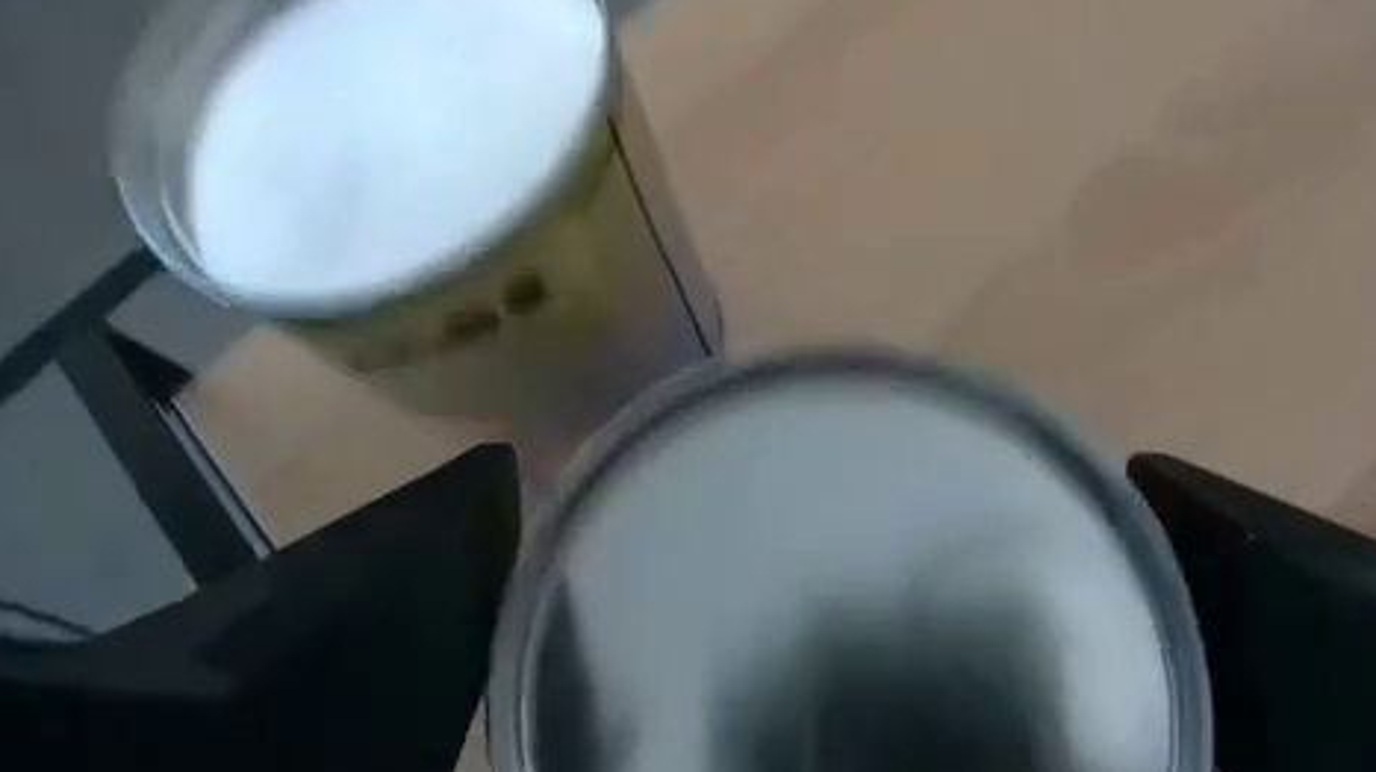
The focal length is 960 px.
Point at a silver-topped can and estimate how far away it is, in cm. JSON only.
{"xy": [838, 626], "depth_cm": 8.0}
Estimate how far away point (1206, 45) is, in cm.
22.2
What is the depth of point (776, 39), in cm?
23.7
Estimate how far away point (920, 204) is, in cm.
21.5
